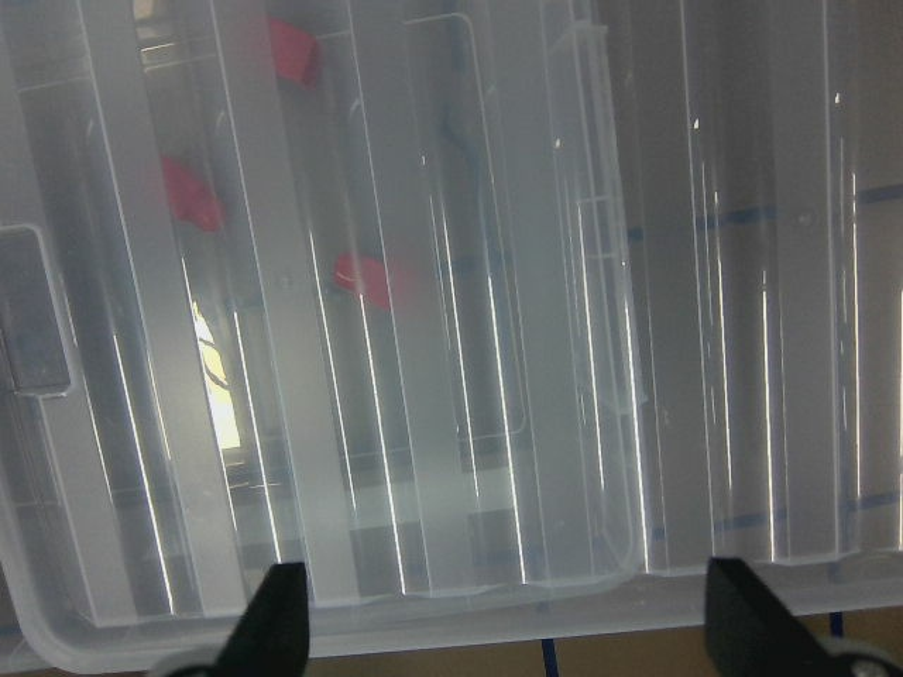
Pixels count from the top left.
Question: Teleop question: on the wrist feed, do I drive up or down to aim at the red block at (302, 69)?
1: up 2: down
Answer: 1

Question: The red block at (302, 69): left or right of the hand?
1: right 2: left
Answer: 2

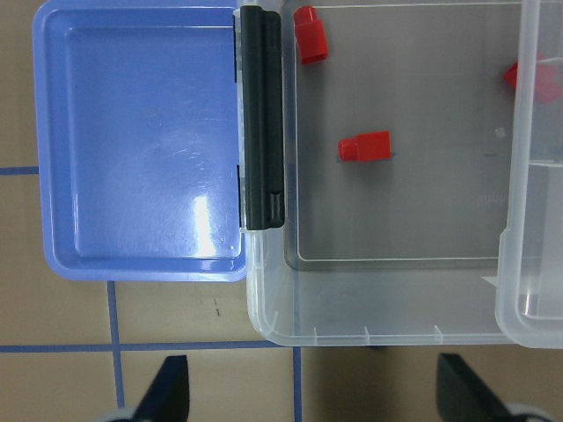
Question: Teleop question: on the wrist feed, do I drive up or down to aim at the red block at (366, 147)?
1: down 2: up
Answer: 2

Question: The red block at (366, 147): left or right of the hand?
1: right 2: left
Answer: 1

